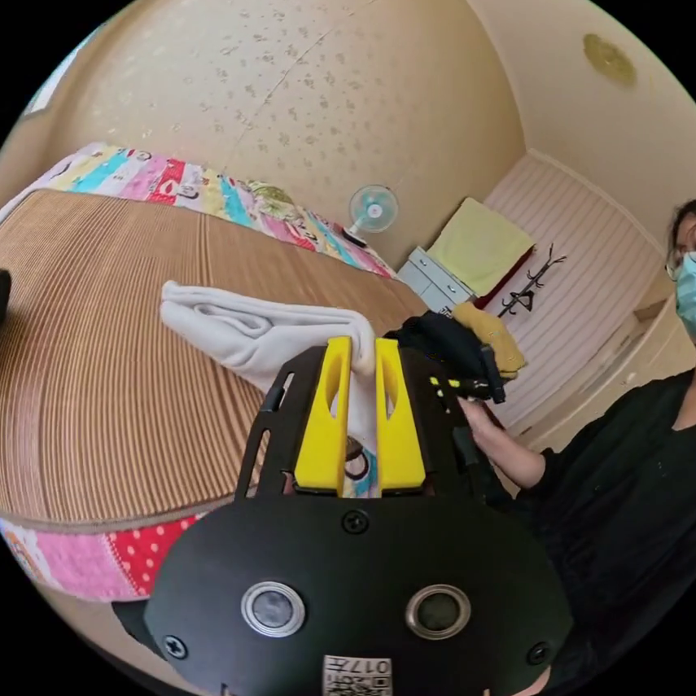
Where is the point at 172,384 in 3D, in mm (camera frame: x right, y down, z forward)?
(-327, 68, 353)

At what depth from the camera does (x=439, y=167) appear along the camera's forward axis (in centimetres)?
190.1

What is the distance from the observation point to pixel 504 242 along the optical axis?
2178 mm

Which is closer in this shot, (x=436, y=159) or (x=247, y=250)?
(x=247, y=250)

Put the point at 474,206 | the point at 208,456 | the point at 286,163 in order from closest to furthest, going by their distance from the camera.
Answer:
the point at 208,456, the point at 286,163, the point at 474,206

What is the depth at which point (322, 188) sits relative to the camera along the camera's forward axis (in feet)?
5.721

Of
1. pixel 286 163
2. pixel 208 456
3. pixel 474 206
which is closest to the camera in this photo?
pixel 208 456

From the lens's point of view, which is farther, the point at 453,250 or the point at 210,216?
the point at 453,250

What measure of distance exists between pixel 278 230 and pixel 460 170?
235.5 centimetres

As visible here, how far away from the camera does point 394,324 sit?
1201 mm

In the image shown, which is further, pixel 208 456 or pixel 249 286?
pixel 249 286

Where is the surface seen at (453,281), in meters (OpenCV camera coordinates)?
(1.285, -0.821, 2.538)

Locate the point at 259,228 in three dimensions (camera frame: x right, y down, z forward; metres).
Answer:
(-0.472, -0.615, 1.055)

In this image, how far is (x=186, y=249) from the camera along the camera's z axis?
0.619 metres

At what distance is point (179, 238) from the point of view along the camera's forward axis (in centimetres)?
62.6

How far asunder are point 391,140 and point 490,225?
1595mm

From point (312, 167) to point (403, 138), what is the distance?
917 mm

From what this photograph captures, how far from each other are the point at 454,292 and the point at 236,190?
2464 mm

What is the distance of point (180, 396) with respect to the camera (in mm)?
350

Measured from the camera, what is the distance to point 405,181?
1948mm

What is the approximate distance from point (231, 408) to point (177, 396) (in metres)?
0.105

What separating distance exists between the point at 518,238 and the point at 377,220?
1.786 m

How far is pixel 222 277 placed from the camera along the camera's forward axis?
649mm
